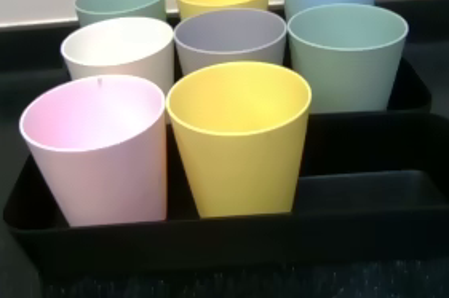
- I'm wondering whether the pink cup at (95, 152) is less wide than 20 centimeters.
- yes
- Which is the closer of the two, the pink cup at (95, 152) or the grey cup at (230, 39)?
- the pink cup
